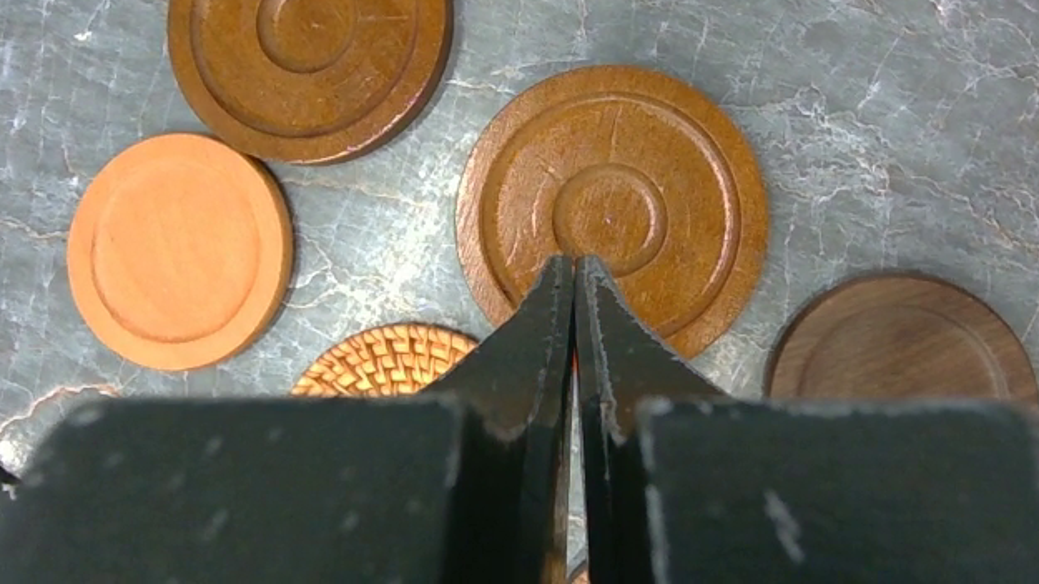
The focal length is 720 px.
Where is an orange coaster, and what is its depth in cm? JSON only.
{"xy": [182, 225], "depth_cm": 27.2}
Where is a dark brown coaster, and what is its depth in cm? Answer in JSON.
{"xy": [895, 338], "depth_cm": 24.3}
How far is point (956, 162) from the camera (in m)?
0.25
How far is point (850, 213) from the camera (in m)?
0.25
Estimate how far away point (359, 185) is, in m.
0.27
